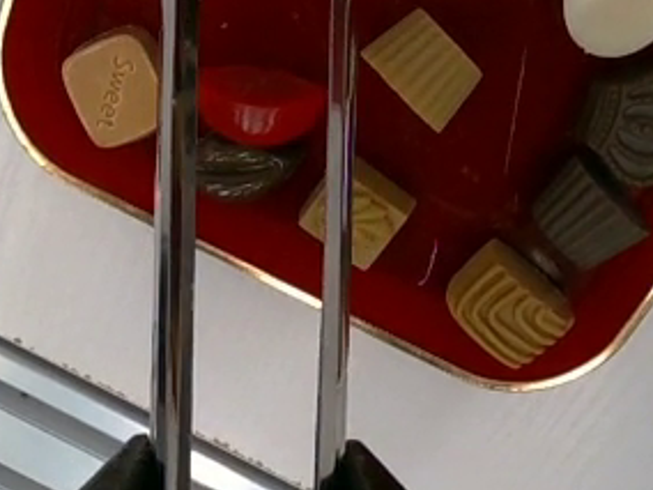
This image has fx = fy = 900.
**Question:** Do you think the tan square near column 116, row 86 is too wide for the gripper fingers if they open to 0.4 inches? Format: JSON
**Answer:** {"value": true}

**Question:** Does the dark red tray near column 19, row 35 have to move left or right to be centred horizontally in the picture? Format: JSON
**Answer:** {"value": "right"}

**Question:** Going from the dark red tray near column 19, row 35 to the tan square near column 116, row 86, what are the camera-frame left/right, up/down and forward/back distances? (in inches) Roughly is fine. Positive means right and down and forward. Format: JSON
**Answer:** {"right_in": 1, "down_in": 0, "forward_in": 0}

